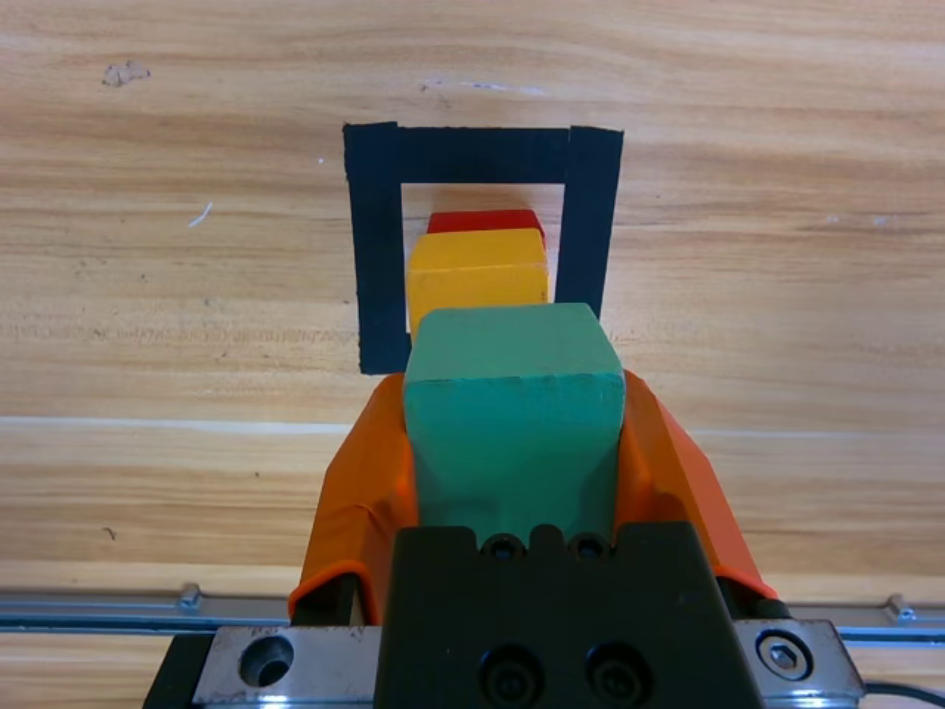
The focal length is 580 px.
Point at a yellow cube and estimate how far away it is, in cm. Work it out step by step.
Location: (496, 266)
Edges: (406, 286), (547, 273)
Apparent span = sqrt((547 - 406)^2 + (286 - 273)^2) = 142 px
Actual span ≈ 3.8 cm
Distance from the camera = focal length * actual span / apparent span = 580 * 3.8 / 142 = 15.5 cm
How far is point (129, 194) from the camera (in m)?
0.222
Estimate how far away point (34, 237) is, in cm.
23.0
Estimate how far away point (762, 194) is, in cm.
22.1
